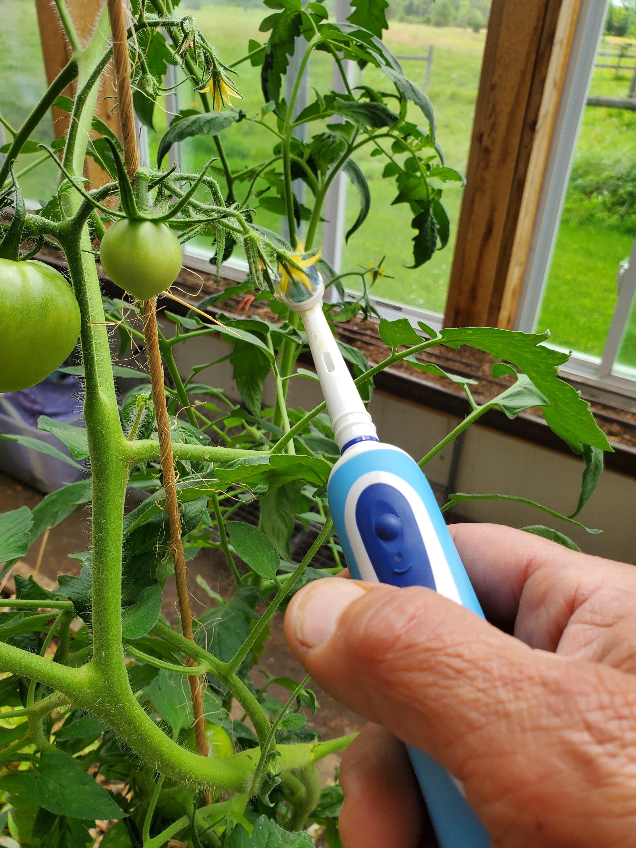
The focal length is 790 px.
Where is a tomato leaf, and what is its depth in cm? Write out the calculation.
Position in the image: (541, 376)
Opposite edges: (477, 326), (611, 447)
Apparent size = sqrt((611 - 477)^2 + (447 - 326)^2) = 181 px
Real size ≈ 9.9 cm
Depth = focal length * real size / apparent size = 790 * 9.9 / 181 = 43.2 cm
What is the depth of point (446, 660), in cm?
34.2
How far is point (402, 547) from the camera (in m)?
0.40
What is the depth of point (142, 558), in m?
0.44
